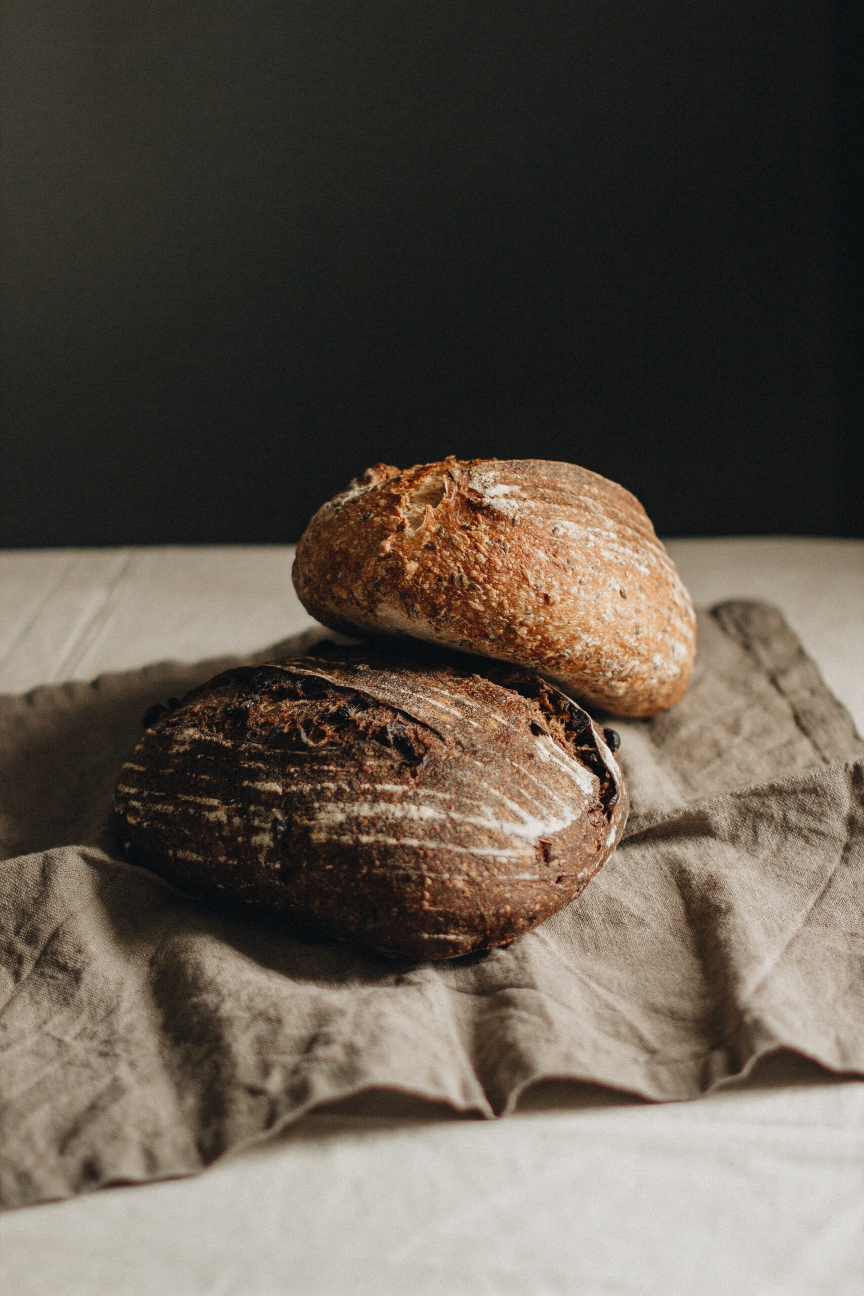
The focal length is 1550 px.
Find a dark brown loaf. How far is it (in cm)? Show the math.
Position in the image: (380, 796)
Edges: (119, 784), (624, 811)
Size in pixels = √((624 − 119)² + (811 − 784)²) = 506 px
Physical size ≈ 22.5 cm
Distance from the camera = focal length × physical size ÷ size in pixels = 1550 × 22.5 ÷ 506 = 68.9 cm
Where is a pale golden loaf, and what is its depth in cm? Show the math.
Position in the image: (508, 574)
Edges: (314, 520), (695, 625)
Size in pixels = √((695 − 314)² + (625 − 520)²) = 395 px
Physical size ≈ 19.0 cm
Distance from the camera = focal length × physical size ÷ size in pixels = 1550 × 19.0 ÷ 395 = 74.6 cm
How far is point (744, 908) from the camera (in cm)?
70.2
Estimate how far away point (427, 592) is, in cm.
71.8
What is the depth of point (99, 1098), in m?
0.608
